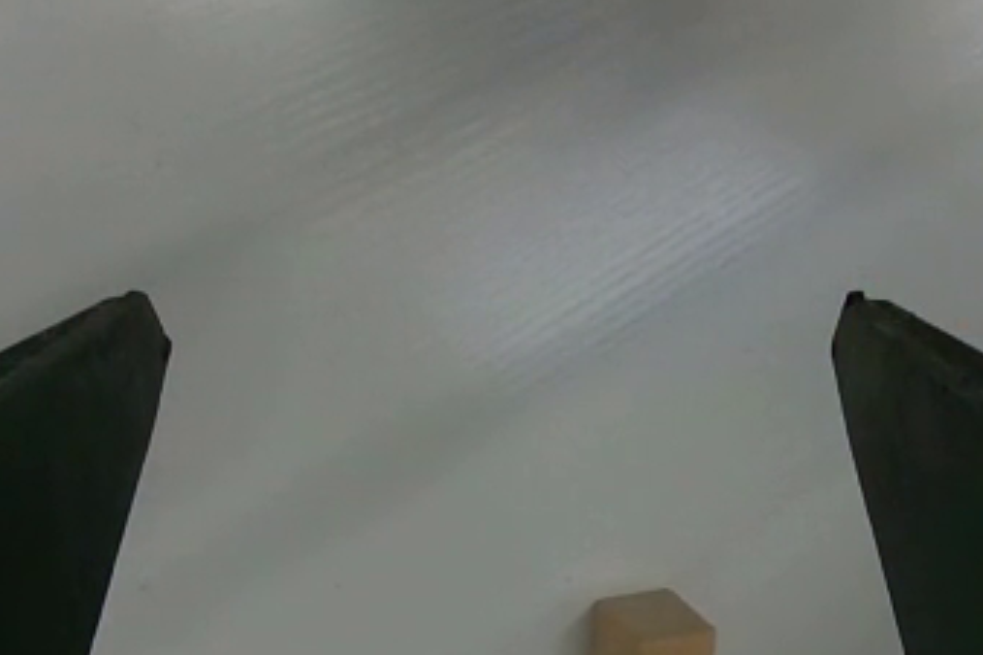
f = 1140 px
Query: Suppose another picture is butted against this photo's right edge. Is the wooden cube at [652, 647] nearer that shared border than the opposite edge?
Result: yes
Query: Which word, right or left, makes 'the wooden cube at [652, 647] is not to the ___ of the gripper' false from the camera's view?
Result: right
